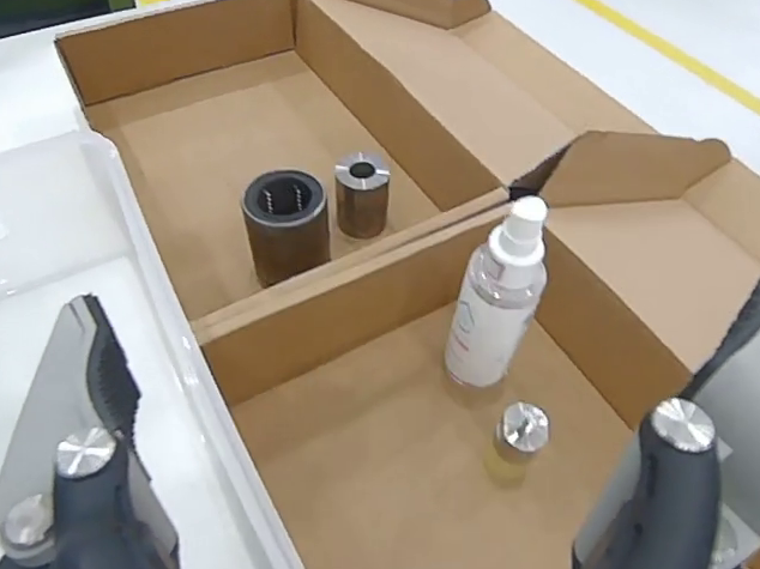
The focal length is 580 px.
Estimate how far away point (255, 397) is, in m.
0.338
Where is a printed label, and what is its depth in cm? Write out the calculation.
Location: (476, 330)
Edges: (452, 327), (514, 352)
Apparent size = sqrt((514 - 452)^2 + (352 - 327)^2) = 67 px
True size: about 3.8 cm
Depth = focal length * true size / apparent size = 580 * 3.8 / 67 = 32.9 cm
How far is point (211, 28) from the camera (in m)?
0.512
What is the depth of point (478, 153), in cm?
39.2
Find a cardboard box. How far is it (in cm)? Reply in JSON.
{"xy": [356, 482], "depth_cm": 31.1}
